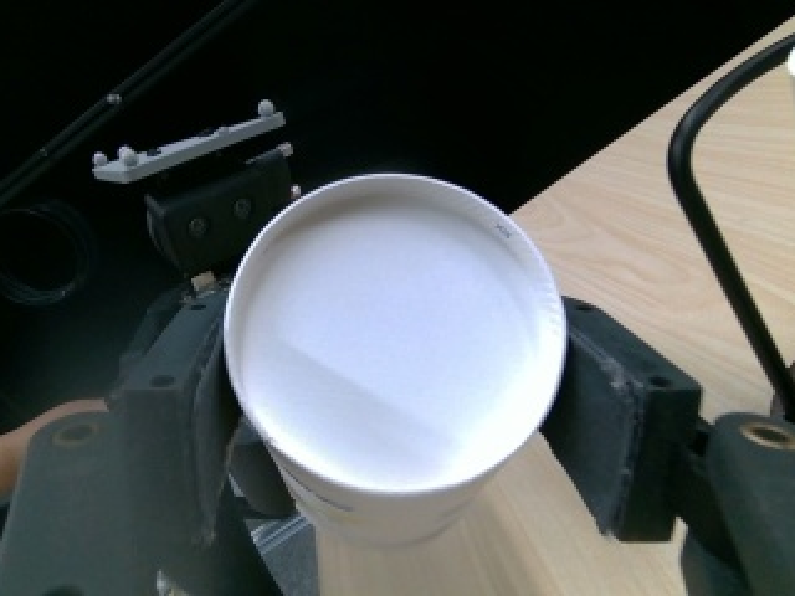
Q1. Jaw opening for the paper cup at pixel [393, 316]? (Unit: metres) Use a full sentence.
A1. The paper cup at pixel [393, 316] is roughly 0.051 metres across.

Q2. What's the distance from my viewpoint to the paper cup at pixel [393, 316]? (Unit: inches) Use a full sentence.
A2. The paper cup at pixel [393, 316] has a depth from the camera of 3.4 inches.

